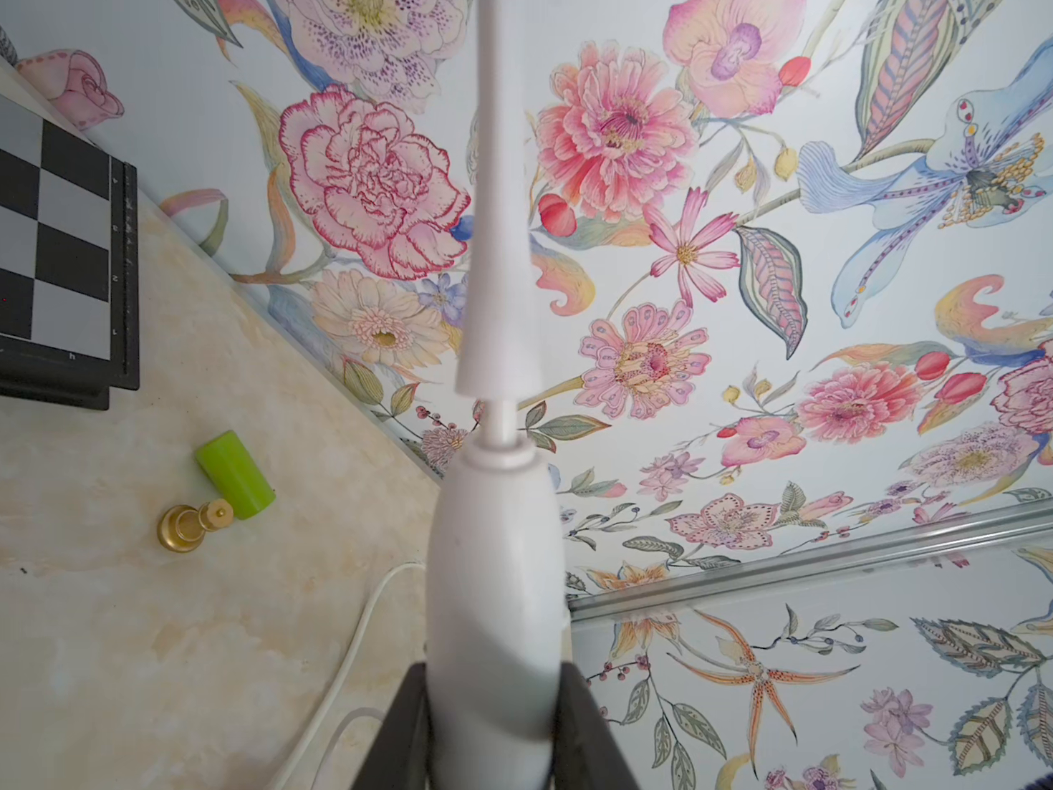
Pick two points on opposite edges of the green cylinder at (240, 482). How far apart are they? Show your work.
True size ≈ 5.7 cm
Edges: (212, 440), (260, 510)
Size in the image = sqrt((260 - 212)^2 + (510 - 440)^2) = 85 px
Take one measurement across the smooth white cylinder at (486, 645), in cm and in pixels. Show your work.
True size ≈ 2.1 cm
Edges: (427, 645), (561, 645)
Size in the image = 561 - 427 = 134 px
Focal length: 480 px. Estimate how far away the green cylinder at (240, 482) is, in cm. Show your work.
Depth = focal length * true size / size in the image = 480 * 5.7 / 85 = 32.2 cm
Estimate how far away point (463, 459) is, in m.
0.07
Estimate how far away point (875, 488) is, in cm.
65.5
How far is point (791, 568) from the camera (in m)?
0.78
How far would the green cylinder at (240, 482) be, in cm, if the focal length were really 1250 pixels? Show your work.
Depth = focal length * true size / size in the image = 1250 * 5.7 / 85 = 83.8 cm
